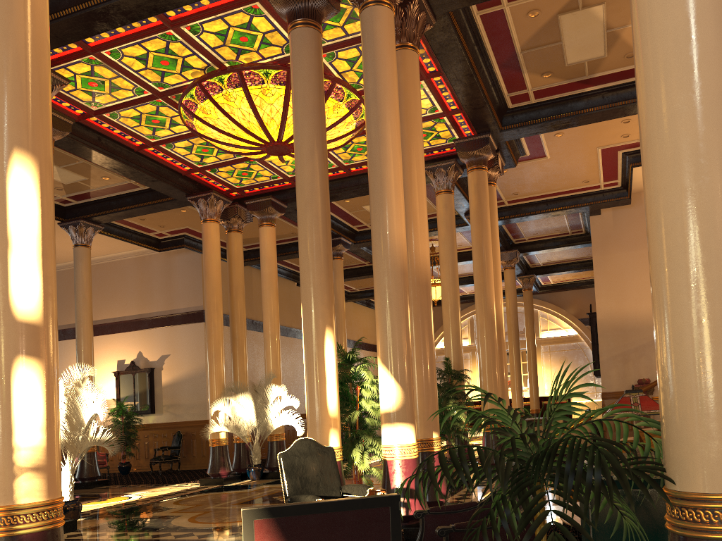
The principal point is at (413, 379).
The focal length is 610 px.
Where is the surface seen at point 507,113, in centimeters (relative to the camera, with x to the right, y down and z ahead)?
(160, -451, 1039)

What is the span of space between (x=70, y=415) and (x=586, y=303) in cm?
2233

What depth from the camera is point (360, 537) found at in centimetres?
251

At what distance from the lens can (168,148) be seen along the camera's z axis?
35.8ft

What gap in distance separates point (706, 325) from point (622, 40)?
826cm

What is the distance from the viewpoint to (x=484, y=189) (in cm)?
1069

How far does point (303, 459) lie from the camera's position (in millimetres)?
4670

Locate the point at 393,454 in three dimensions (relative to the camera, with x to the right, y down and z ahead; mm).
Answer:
(-147, 729, 5950)

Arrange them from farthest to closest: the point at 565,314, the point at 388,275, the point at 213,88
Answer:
the point at 565,314
the point at 213,88
the point at 388,275

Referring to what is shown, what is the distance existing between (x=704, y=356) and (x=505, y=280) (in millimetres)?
17280

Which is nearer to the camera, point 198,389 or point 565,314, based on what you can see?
point 198,389

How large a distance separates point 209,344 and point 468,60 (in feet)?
23.8

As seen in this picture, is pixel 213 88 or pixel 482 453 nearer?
pixel 482 453

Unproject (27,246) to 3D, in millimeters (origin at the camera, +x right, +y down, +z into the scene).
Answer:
(-1932, -668, 3085)

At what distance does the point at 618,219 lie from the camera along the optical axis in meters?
15.6

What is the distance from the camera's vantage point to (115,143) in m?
10.5

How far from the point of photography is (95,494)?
469 inches

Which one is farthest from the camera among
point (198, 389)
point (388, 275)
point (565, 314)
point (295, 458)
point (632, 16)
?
point (565, 314)

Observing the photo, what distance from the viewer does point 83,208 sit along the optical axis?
13394mm

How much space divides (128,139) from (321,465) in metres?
8.54

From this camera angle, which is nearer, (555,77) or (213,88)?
(213,88)

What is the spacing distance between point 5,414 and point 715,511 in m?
3.14

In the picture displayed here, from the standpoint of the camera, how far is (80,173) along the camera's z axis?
11.8 m
